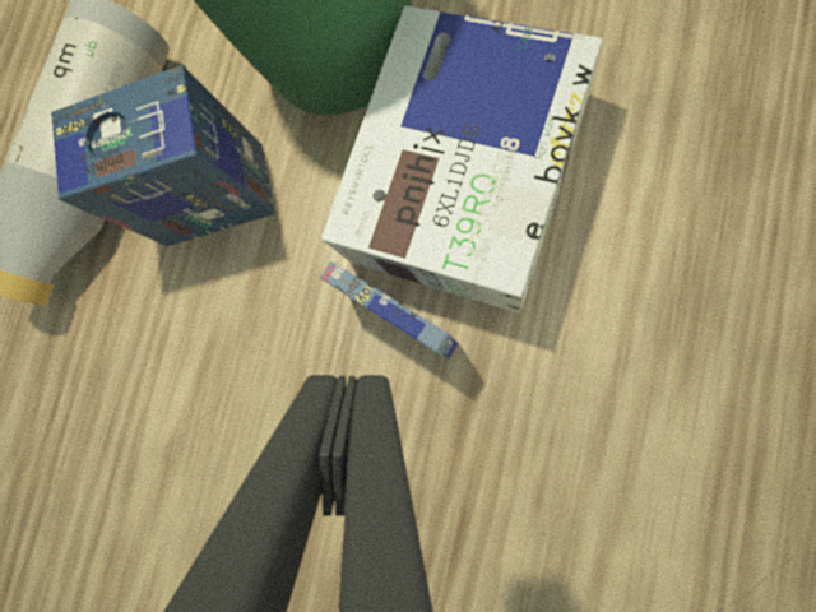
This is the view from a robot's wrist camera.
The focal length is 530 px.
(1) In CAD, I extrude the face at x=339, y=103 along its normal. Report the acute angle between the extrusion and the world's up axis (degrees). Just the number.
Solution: 85
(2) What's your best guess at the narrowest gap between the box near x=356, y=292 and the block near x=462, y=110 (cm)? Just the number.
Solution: 0.8
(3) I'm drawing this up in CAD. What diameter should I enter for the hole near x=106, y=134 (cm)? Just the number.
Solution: 2.3
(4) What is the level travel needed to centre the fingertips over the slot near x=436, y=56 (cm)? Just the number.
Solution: 16.3
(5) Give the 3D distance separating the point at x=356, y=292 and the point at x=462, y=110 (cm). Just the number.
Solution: 9.9
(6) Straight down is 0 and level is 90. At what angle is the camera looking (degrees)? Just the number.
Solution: 15
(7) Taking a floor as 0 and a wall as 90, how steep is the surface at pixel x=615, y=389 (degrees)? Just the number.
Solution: 0
